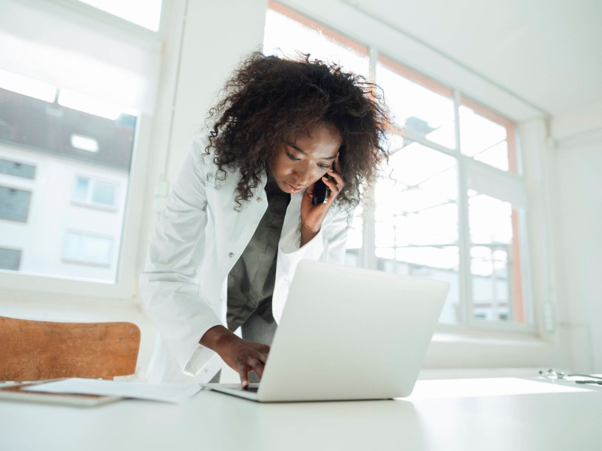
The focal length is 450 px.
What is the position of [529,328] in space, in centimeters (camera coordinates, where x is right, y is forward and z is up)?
(220, 432, -100)

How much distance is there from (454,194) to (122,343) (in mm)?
3505

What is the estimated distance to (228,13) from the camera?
256 centimetres

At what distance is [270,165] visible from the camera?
4.29 feet

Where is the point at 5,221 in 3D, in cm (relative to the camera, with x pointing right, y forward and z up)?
(-128, 193, 2)

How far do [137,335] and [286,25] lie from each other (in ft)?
8.92

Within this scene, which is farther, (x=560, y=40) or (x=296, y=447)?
(x=560, y=40)

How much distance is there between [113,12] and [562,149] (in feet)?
14.4

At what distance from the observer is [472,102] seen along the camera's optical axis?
14.4 ft

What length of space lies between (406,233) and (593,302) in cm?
212

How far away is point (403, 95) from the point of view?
3863 mm

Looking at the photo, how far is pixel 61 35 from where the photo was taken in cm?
214

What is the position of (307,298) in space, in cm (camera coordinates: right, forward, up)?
(1, 62, -10)

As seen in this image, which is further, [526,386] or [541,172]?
[541,172]

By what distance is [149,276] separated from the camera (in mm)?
1085

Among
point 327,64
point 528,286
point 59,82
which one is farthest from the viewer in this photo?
point 528,286

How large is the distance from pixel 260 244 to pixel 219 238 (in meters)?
0.15

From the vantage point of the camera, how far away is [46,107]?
6.90 feet

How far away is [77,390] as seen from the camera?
1.88 feet

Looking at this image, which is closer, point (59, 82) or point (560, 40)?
point (59, 82)

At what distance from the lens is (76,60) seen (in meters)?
2.15

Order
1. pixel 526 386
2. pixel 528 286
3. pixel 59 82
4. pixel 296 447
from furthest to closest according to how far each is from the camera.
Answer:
pixel 528 286 > pixel 59 82 > pixel 526 386 > pixel 296 447

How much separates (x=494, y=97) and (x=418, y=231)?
166 centimetres
